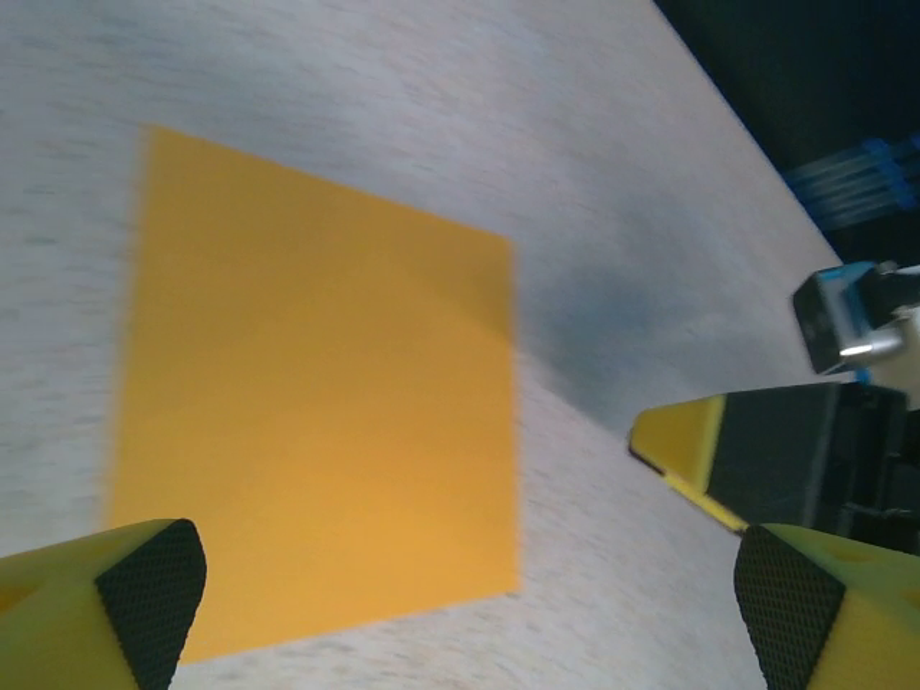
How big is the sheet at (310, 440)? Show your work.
Real size: about 19.6 cm
Endpoints: (305, 174), (315, 634)
Apparent size = sqrt((315 - 305)^2 + (634 - 174)^2) = 460 px
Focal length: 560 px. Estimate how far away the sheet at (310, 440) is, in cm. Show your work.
Depth = focal length * real size / apparent size = 560 * 19.6 / 460 = 23.9 cm
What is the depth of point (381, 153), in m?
0.282
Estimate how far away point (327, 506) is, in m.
0.235
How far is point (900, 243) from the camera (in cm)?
73.6
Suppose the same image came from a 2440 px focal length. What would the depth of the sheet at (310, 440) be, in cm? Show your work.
Depth = focal length * real size / apparent size = 2440 * 19.6 / 460 = 104.0 cm
